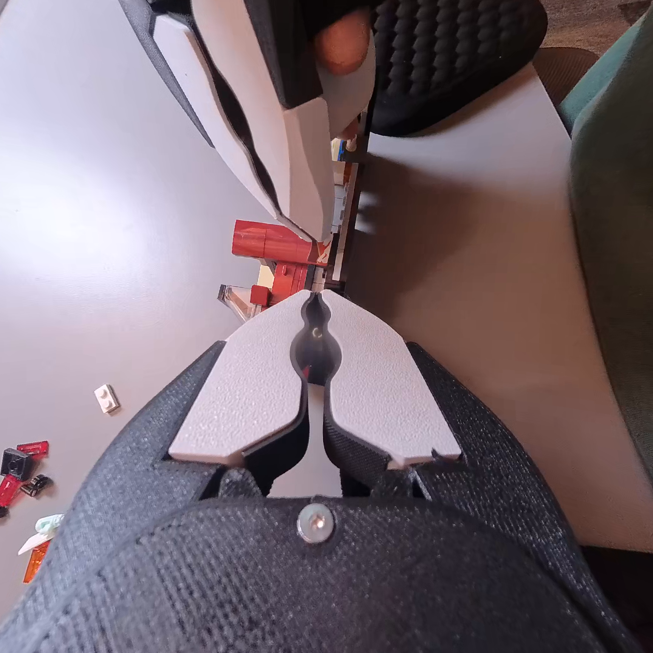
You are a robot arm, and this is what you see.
(1) Which is nearer to us in this shot, the surface at (600, 42) or the surface at (224, 266)?
A) the surface at (224, 266) B) the surface at (600, 42)
Solution: A
(2) Camera distance of the surface at (244, 376)?
A) 6.7 inches B) 3.3 inches
Solution: B
(3) Give the 3D distance separating the surface at (486, 82) and the surface at (547, 386).
A) 9.1 inches B) 4.8 inches
Solution: A
(4) Given the surface at (486, 82) and the surface at (633, 212), return the one farther from the camera.
A) the surface at (486, 82) B) the surface at (633, 212)
Solution: A
(5) Camera-to-surface at (158, 293) range?
A) 8.1 inches B) 4.4 inches
Solution: A
(6) The surface at (224, 266) to the surface at (158, 293), how far?
A) 1.9 inches B) 0.9 inches C) 4.0 inches D) 0.4 inches
Solution: A
